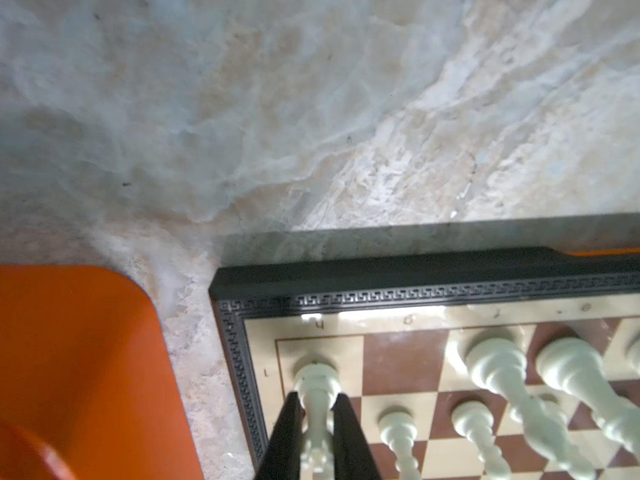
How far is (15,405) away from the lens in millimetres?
64

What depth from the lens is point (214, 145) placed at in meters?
0.088

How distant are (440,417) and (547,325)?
56 millimetres

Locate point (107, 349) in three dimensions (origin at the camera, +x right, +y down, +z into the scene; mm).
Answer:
(-68, 33, 88)

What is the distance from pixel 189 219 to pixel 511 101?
10.8 centimetres

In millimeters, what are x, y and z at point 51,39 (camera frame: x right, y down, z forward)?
(-72, -50, 75)

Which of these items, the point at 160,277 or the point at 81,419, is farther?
the point at 160,277

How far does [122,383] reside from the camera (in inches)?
3.58

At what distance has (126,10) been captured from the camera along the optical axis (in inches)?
2.87

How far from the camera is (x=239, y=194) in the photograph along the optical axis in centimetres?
9.5

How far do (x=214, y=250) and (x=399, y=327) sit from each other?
72 mm

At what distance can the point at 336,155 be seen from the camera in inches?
3.57

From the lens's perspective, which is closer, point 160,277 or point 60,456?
point 60,456

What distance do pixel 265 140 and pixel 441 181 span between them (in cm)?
5.9

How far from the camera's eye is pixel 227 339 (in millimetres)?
100

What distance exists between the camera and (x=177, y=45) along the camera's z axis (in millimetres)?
77

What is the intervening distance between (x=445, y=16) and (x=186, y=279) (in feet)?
0.374

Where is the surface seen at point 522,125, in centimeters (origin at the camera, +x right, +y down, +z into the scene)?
(6.2, -3.3, 8.9)

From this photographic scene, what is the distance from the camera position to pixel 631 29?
80mm

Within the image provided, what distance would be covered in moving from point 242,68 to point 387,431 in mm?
136

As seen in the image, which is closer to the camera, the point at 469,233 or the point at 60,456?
the point at 60,456
